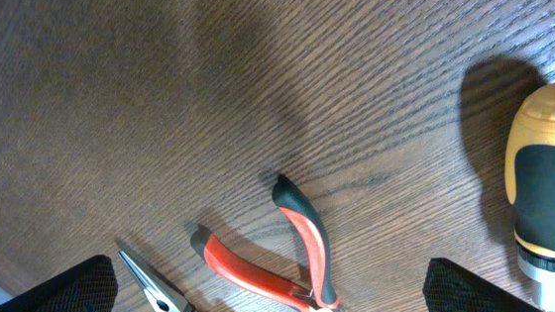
Query: Determine the axial distance between the fingertips and the yellow-handled screwdriver at (550, 187).
Result: Roughly 0.025 m.
Query: Q: in the gripper's frame, how should the end effector translate to align with the yellow-handled screwdriver at (550, 187)?
Result: Right by 0.097 m, then up by 0.015 m.
